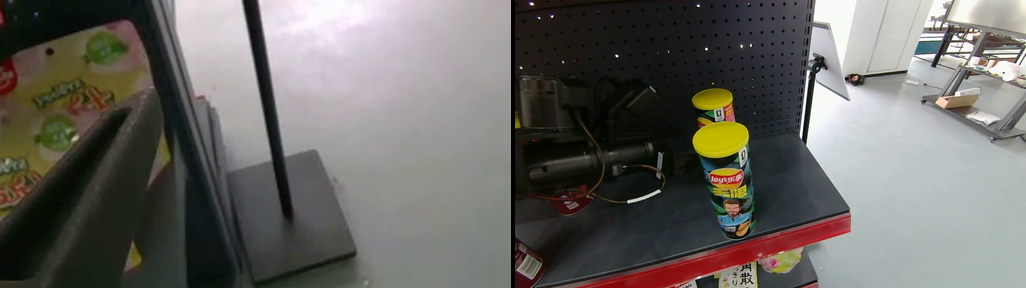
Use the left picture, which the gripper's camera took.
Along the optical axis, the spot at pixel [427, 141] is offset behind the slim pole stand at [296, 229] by 0.19 m.
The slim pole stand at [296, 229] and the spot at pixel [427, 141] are 0.43 m apart.
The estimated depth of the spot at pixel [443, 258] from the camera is 1.21 m.
